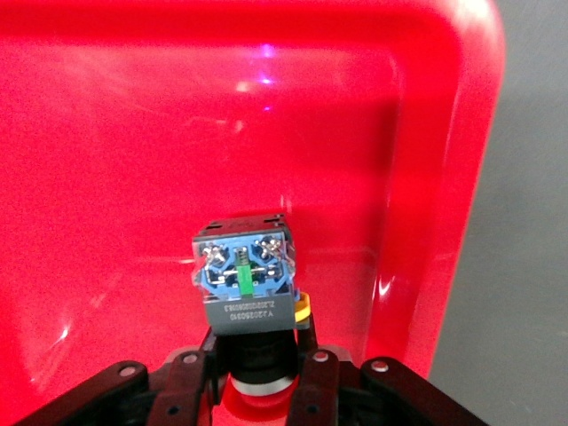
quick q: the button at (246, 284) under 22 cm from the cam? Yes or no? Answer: yes
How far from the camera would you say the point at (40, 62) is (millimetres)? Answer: Looks like 136 mm.
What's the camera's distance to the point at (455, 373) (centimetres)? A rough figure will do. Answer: Depth: 21 cm.
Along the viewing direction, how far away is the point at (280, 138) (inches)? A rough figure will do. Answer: Its depth is about 6 in.
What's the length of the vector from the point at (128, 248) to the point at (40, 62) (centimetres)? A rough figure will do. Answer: I'd say 9 cm.
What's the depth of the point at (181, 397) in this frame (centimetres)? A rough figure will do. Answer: 9 cm.
